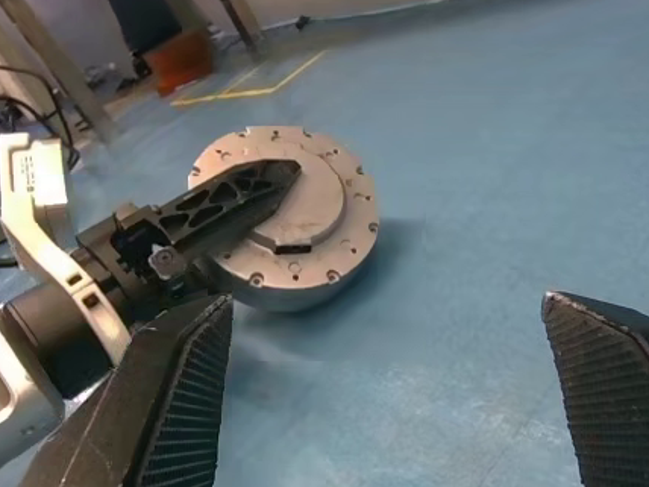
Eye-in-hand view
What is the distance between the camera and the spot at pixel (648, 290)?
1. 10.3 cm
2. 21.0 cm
2
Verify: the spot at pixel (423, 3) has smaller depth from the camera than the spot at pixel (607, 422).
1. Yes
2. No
2
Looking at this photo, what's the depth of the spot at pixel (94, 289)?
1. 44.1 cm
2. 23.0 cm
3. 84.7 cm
2
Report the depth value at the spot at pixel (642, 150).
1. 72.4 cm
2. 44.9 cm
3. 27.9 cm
3
